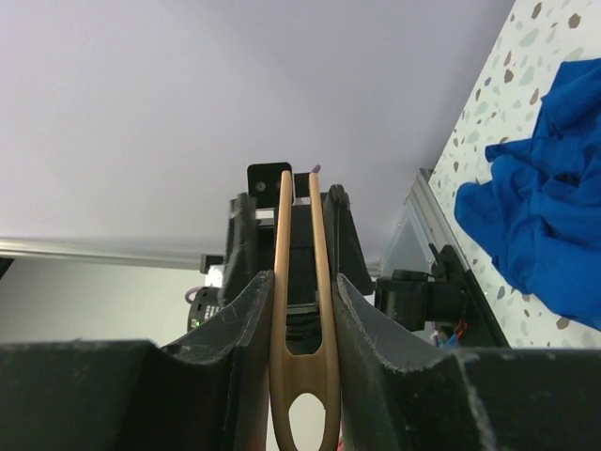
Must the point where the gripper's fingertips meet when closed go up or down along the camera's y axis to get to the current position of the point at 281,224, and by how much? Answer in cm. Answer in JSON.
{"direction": "up", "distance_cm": 2.1}

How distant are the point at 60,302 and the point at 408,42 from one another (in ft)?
8.657

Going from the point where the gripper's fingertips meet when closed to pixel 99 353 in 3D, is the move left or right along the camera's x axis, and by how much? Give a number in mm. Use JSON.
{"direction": "left", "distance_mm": 18}

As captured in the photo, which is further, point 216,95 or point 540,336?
point 216,95

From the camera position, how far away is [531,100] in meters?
0.477

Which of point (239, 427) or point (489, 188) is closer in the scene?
point (239, 427)

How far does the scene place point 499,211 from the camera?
487mm

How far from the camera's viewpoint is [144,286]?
247.6 centimetres

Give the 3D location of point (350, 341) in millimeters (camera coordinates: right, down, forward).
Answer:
(10, 26, 88)

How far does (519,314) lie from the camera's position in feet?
1.528

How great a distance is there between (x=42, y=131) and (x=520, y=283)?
0.777 metres

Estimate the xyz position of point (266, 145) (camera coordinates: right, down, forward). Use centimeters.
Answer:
(-7.8, -16.1, 69.4)

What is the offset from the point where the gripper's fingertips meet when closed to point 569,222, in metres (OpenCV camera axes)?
(0.236, -0.026, 0.178)

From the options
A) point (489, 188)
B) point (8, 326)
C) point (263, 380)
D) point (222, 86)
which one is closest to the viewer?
point (263, 380)

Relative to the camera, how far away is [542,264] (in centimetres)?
33.9

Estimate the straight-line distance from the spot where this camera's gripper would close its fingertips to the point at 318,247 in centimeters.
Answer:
1.3

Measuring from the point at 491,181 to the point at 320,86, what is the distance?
1.066 ft

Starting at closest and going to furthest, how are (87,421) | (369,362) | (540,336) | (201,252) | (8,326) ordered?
1. (87,421)
2. (369,362)
3. (540,336)
4. (201,252)
5. (8,326)

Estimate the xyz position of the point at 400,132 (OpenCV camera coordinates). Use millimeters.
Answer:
(174, -187, 695)

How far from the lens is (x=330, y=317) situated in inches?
4.83

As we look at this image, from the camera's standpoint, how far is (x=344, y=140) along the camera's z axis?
27.57 inches

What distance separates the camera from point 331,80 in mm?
618

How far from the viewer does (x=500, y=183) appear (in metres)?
0.437

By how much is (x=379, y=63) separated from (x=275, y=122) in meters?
0.203

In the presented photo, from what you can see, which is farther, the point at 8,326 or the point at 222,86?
the point at 8,326

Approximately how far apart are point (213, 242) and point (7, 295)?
240.1cm

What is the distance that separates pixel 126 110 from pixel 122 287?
2150 millimetres
